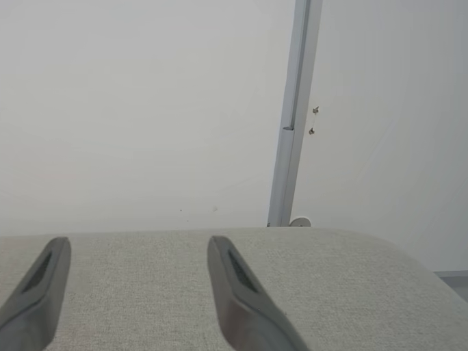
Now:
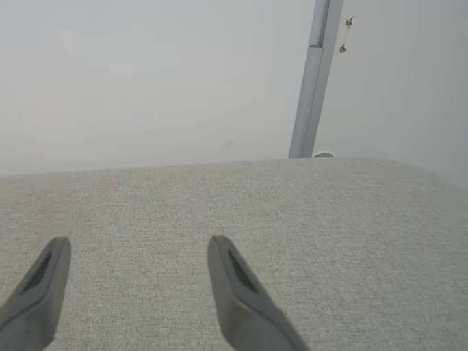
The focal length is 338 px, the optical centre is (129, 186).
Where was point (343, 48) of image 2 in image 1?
[311, 131]
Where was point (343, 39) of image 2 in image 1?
[312, 123]
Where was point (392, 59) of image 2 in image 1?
[355, 139]
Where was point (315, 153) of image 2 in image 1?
[292, 219]
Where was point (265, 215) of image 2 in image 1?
hidden
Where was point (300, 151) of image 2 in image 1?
[279, 217]
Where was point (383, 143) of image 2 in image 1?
[354, 210]
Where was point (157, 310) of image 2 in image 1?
out of view
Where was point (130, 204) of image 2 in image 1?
[125, 268]
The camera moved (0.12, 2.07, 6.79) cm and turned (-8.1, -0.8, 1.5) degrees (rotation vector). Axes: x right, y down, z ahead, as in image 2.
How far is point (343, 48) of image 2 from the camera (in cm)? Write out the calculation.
Same point in image 1: (311, 131)
Lens distortion: small
With the camera's turn undone = (311, 131) rotated by (8.1, 0.8, -1.5) degrees = (321, 75)
Parallax in y = 75 - 48 = 27 px
Pixels from centre = 75 - 186 = -111 px
Depth = (focal length * move down - pixels from centre * move ahead) / parallax = (338 * 2.07 - (-111) * 6.79) / 27 = (699.66 - (-753.69)) / 27 = 1453.35 / 27 = 53.8 cm
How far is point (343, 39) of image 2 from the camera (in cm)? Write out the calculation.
Same point in image 1: (312, 123)
Lens distortion: too large to triangulate
Depth by eye ~ 53.3 cm
